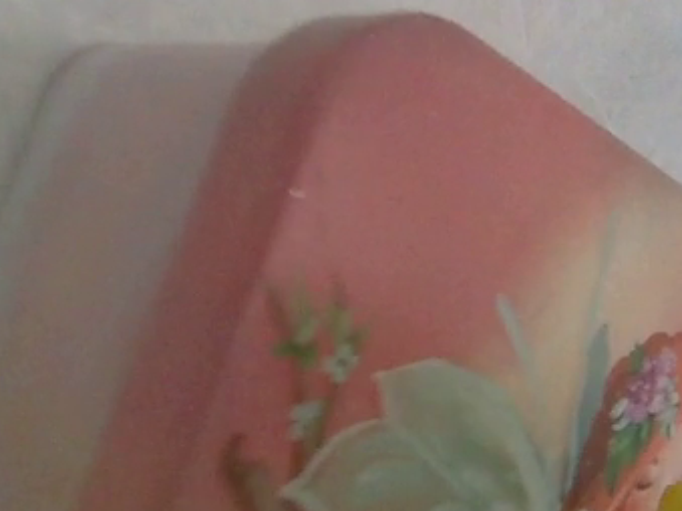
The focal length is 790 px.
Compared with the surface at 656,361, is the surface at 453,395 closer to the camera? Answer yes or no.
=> yes
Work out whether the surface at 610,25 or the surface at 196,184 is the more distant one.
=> surface at 610,25
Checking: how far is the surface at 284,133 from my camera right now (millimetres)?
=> 70
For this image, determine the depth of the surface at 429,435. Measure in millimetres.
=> 82
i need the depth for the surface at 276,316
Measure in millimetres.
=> 68
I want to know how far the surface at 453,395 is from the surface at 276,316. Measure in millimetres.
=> 24
